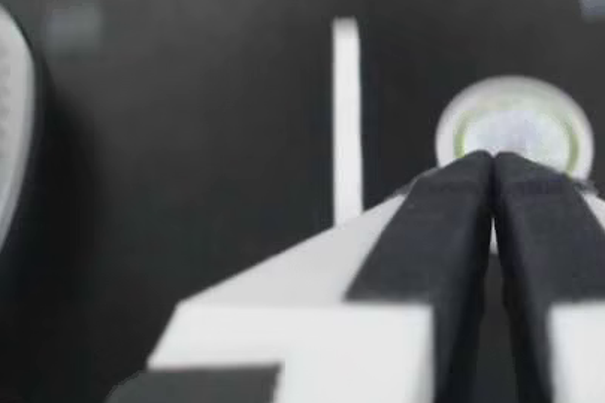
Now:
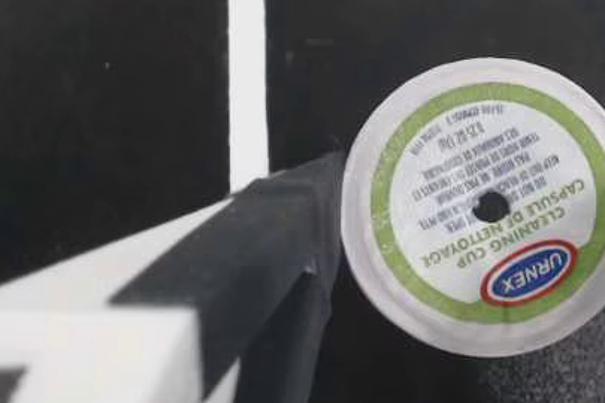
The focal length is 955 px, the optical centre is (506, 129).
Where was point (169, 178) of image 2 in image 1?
[293, 177]
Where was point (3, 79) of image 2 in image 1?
[185, 120]
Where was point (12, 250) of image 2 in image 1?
[187, 221]
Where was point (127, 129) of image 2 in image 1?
[266, 148]
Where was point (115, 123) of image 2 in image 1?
[258, 145]
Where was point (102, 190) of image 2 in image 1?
[248, 185]
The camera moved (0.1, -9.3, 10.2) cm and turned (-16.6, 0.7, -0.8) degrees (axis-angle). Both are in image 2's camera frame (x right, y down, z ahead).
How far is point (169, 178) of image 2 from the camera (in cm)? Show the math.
Same point in image 1: (293, 177)
Lens distortion: small
Corrected for the turn = (293, 177) rotated by (16.6, -0.7, 0.8) degrees = (276, -108)
Parallax in y = -108 - 178 = -286 px
Pixels from centre = -108 - 129 = -237 px
Depth = (focal length · move down - pixels from centre · move ahead) / parallax = (955 · (-9.3) - (-237) · 10.2) / (-286) = (-8881.5 - (-2417.4)) / (-286) = -6464.1 / (-286) = 22.6 cm
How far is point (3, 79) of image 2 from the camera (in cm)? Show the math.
Same point in image 1: (185, 120)
Lens distortion: small
Corrected for the turn = (185, 120) rotated by (16.6, -0.7, 0.8) degrees = (159, -171)
Parallax in y = -171 - 79 = -250 px
Pixels from centre = -171 - 129 = -300 px
Depth = (focal length · move down - pixels from centre · move ahead) / parallax = (955 · (-9.3) - (-300) · 10.2) / (-250) = (-8881.5 - (-3060)) / (-250) = -5821.5 / (-250) = 23.3 cm
